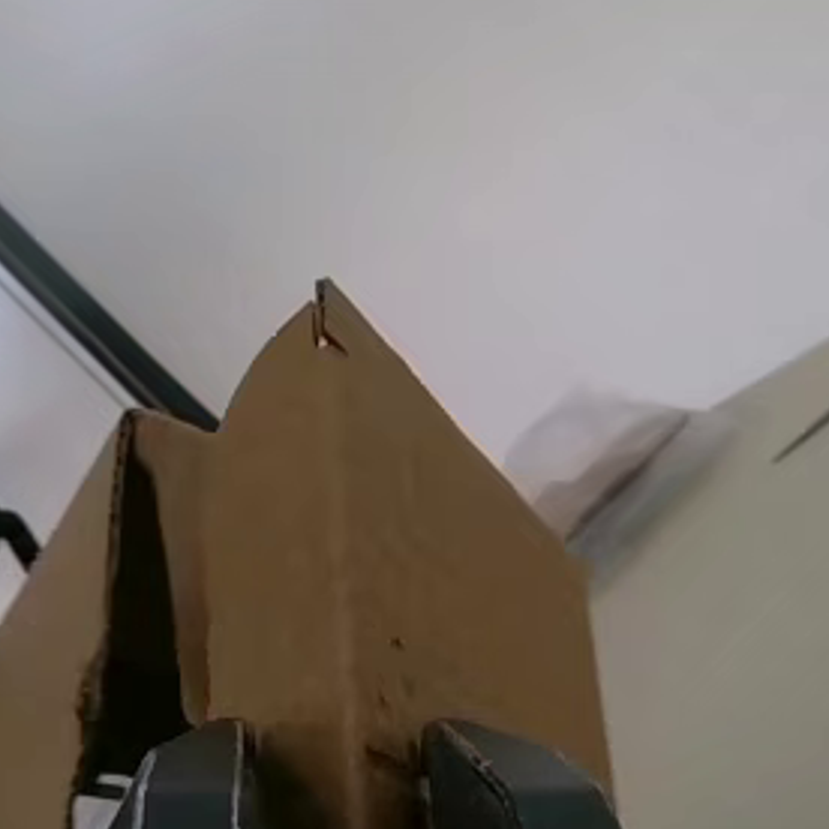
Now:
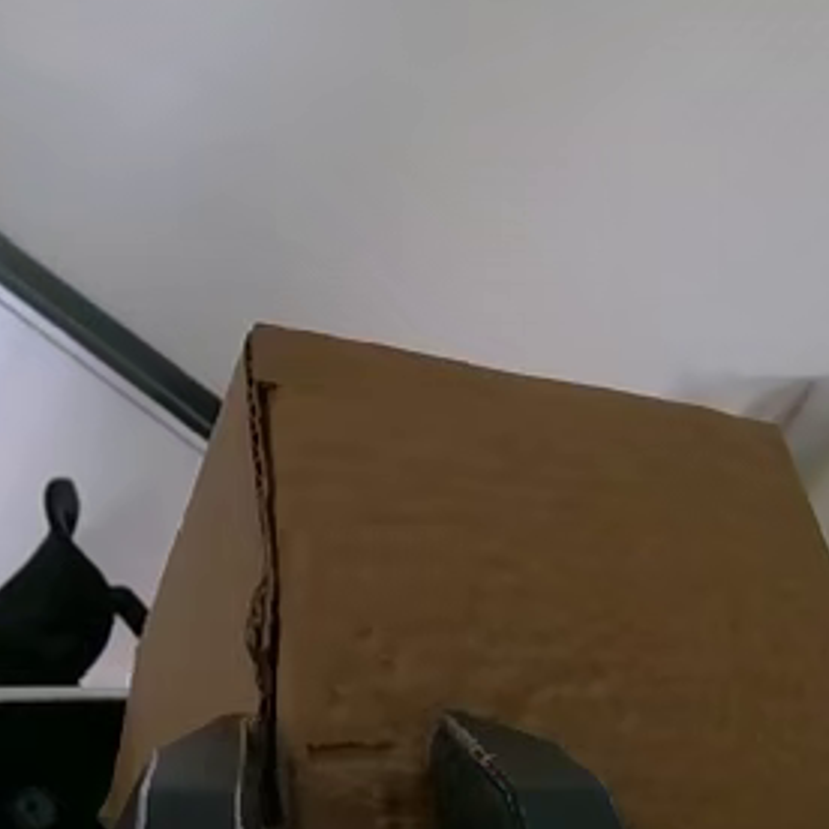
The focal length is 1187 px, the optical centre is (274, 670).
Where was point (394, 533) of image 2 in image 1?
moved
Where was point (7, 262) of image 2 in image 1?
out of view
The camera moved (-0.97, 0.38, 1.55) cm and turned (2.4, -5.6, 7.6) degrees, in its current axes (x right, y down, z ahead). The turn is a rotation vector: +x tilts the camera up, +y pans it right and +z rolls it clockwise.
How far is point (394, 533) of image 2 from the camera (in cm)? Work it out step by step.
In image 1: it moved, so can't triangulate
Depth ≈ 11.4 cm
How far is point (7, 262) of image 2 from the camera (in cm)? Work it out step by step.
In image 1: out of view, so can't triangulate
Depth ≈ 110.7 cm
